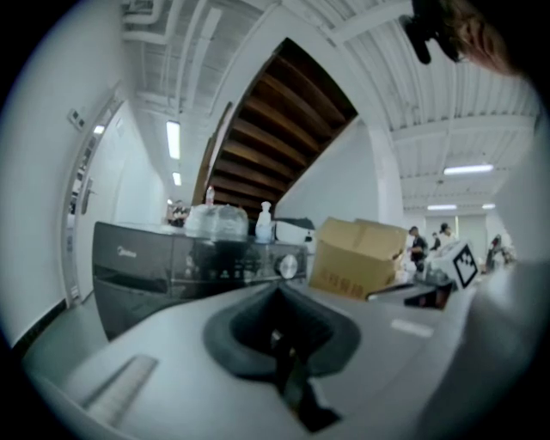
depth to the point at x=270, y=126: 1.31 m
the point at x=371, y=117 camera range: 1.11 m
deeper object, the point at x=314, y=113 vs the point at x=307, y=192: The point at x=307, y=192
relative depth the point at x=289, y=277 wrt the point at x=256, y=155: -1.20 m
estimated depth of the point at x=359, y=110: 1.07 m
